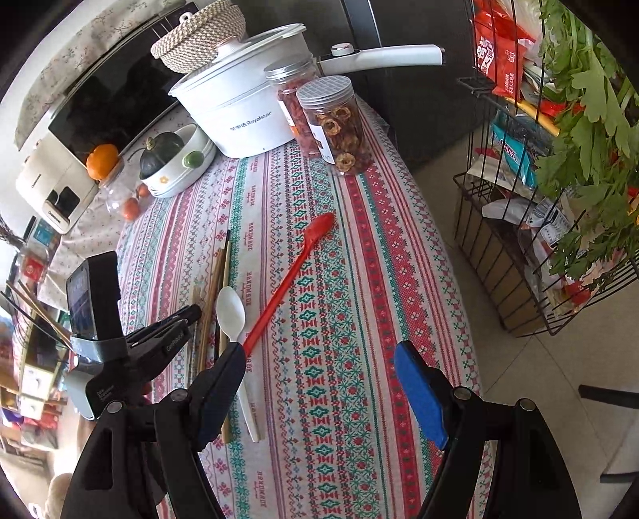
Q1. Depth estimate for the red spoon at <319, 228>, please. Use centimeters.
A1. 25.7 cm

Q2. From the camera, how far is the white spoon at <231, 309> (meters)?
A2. 0.243 m

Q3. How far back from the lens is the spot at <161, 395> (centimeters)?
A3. 23.9 cm

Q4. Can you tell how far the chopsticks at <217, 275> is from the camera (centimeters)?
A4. 27.8 cm

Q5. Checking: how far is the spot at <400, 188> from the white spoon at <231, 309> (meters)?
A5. 0.227 m

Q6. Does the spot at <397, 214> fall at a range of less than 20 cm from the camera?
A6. no

